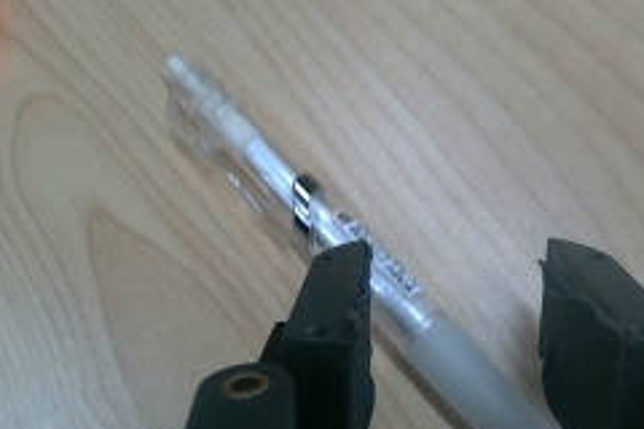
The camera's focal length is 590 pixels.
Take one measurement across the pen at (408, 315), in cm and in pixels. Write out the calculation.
True span ≈ 1.1 cm
Edge pixels: (389, 335), (429, 295)
Span in the image = sqrt((429 - 389)^2 + (335 - 295)^2) = 57 px
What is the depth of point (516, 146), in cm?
13.5
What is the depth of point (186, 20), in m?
0.157
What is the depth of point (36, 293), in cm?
12.8
